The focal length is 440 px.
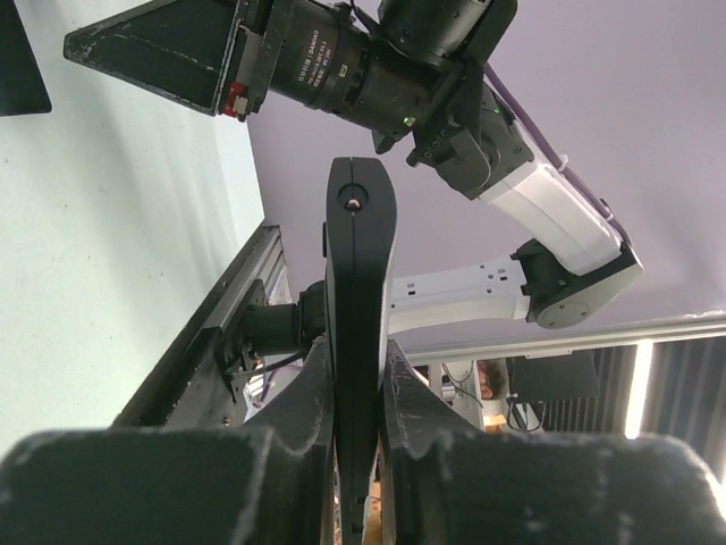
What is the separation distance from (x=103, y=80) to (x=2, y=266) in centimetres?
16.5

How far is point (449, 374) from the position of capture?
3.651ft

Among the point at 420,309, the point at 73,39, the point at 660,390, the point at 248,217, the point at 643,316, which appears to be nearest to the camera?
the point at 73,39

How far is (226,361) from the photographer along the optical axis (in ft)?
1.518

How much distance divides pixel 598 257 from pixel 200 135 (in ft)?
1.424

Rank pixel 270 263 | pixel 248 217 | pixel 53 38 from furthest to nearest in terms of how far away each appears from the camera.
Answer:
pixel 270 263
pixel 248 217
pixel 53 38

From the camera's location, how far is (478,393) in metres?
1.102

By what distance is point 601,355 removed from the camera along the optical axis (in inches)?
135.75

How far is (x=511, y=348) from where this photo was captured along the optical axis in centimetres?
95.3

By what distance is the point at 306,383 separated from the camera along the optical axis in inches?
4.01

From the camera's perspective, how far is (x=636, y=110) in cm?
75.3

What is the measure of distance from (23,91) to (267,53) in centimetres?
12.6

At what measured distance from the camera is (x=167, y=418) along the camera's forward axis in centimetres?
34.1

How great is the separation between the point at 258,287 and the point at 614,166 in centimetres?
66.1

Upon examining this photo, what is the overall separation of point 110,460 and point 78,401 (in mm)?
260

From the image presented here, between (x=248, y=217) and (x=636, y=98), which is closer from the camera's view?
(x=248, y=217)

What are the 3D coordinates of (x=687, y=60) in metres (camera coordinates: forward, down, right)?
(0.721, -0.353, 0.527)

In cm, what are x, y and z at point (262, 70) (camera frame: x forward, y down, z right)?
(24.8, -11.5, -5.9)

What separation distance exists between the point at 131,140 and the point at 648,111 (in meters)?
0.806

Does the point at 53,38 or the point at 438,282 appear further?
the point at 438,282

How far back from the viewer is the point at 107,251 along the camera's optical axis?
0.953ft

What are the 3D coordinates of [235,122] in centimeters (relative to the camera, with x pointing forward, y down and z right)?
(61.8, -21.6, -18.4)

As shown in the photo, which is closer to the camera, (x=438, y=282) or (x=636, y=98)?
(x=438, y=282)
